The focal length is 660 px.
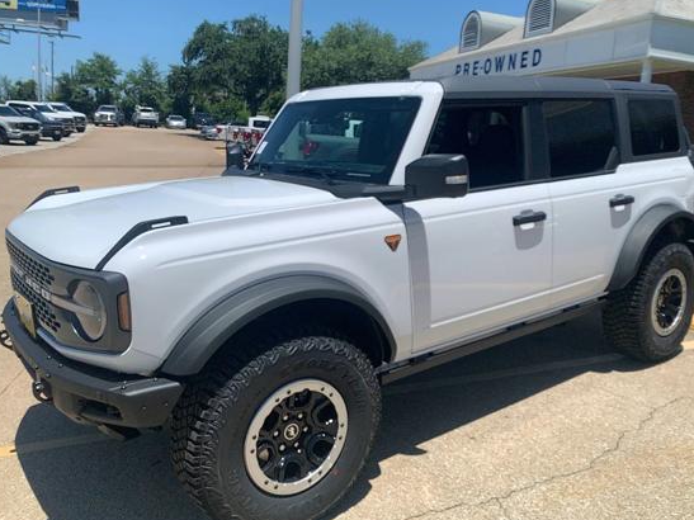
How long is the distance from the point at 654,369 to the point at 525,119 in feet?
7.05

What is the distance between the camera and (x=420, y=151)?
3317 millimetres

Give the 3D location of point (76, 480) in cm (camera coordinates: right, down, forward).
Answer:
(-133, 108, 331)

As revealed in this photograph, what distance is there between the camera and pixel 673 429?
3.75 meters

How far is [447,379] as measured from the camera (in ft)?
14.8

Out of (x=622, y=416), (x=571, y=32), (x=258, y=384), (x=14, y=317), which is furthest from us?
(x=571, y=32)

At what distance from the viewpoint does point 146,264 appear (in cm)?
243

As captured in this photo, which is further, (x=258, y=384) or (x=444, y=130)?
(x=444, y=130)

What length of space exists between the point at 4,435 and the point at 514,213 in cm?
307

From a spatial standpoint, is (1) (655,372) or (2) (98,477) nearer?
(2) (98,477)

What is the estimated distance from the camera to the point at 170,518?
3002 mm

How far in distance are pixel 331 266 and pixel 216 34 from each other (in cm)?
5820

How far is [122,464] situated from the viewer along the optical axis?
3.46 meters

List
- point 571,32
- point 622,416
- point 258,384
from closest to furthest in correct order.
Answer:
point 258,384, point 622,416, point 571,32

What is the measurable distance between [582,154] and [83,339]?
3.10m

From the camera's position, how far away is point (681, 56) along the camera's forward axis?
17749 millimetres

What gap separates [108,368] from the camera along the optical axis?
253cm

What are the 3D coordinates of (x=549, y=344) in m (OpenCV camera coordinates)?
(1.62, 0.67, 5.22)

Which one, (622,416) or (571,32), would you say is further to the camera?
(571,32)

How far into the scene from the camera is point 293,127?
13.7ft

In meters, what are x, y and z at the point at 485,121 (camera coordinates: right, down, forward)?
(0.78, -0.78, 3.68)

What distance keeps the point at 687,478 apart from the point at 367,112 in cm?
251

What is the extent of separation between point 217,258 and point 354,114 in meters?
1.50
